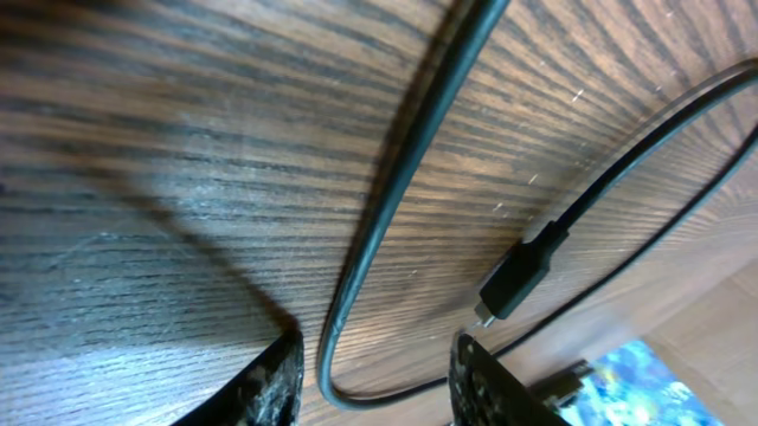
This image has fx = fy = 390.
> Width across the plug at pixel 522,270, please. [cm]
roughly 1.2 centimeters
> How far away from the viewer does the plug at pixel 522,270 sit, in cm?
11.9 centimeters.
